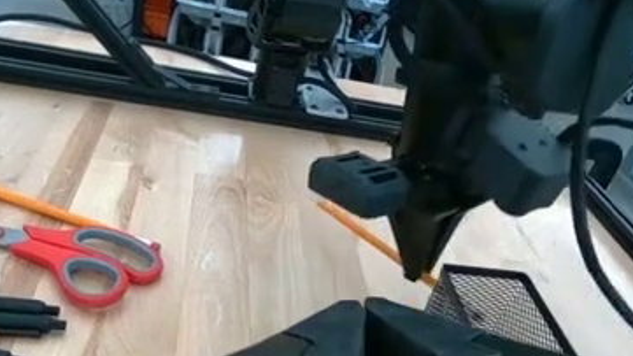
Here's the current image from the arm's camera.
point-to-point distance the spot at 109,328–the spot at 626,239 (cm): 52.7
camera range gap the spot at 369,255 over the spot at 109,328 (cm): 13.4
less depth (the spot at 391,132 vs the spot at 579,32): spot at 579,32
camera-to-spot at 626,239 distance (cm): 60.3
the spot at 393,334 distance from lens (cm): 8.0
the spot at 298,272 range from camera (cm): 44.1
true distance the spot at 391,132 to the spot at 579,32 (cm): 41.1
